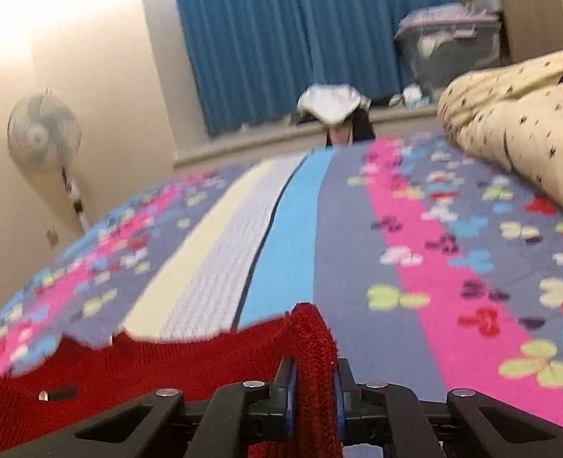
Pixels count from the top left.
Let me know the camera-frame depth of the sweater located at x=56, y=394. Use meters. 0.346
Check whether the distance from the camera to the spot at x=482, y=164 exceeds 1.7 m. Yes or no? no
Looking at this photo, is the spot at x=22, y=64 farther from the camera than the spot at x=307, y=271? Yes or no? yes
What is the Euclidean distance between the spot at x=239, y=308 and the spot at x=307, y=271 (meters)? 0.119
